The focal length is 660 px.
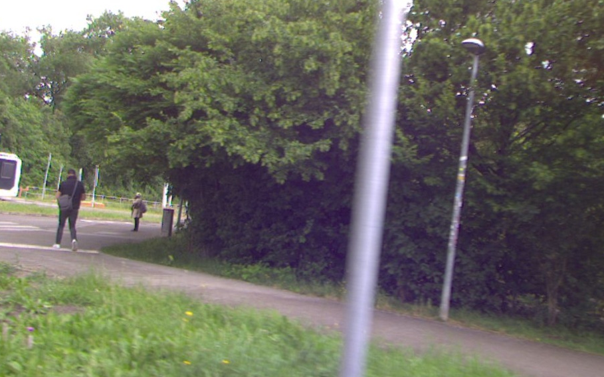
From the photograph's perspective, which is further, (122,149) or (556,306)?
(122,149)

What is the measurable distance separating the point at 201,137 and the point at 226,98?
0.80 meters

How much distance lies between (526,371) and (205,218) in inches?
397

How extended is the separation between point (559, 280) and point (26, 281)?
8059 millimetres

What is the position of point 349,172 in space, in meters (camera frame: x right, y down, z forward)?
(0.86, -0.27, 11.72)

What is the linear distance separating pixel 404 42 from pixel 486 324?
8.07m

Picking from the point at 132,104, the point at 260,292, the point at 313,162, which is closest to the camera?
the point at 260,292

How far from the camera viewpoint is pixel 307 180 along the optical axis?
11.5 m

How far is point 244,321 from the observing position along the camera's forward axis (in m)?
6.69

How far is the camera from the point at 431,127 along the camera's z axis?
34.4ft

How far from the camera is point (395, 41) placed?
2165 millimetres

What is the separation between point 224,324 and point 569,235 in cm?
613

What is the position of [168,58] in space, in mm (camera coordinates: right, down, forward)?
(-2807, -2632, 14259)

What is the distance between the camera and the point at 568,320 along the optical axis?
34.5 feet

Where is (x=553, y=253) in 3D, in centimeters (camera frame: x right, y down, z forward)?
(405, 102, 1033)

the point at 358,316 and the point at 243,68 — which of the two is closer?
the point at 358,316

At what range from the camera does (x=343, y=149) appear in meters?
11.2

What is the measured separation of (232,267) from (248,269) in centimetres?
95

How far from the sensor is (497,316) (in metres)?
10.9

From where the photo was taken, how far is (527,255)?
10897mm

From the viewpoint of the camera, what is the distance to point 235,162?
11500 millimetres

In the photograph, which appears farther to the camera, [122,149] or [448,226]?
[122,149]

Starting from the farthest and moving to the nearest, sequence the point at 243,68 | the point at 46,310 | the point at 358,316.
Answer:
the point at 243,68 > the point at 358,316 > the point at 46,310
